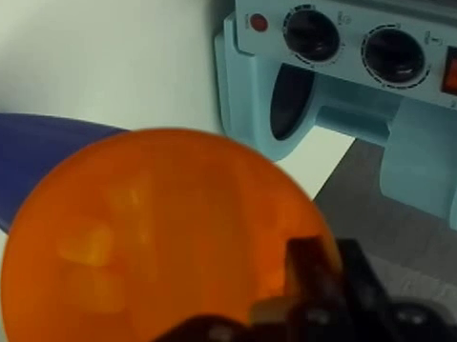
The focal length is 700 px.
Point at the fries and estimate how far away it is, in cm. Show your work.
Location: (90, 250)
Edge pixels: (0, 302), (296, 182)
Apparent size = √((296 − 0)² + (302 − 182)²) = 319 px
True size ≈ 8.1 cm
Distance = focal length × true size / apparent size = 700 × 8.1 / 319 = 17.8 cm
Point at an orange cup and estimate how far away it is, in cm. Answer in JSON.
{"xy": [167, 264], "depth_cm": 17.6}
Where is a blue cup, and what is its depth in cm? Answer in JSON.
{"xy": [10, 159], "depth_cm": 33.1}
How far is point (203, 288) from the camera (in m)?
0.175
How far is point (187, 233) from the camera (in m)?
0.177
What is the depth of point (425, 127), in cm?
47.1
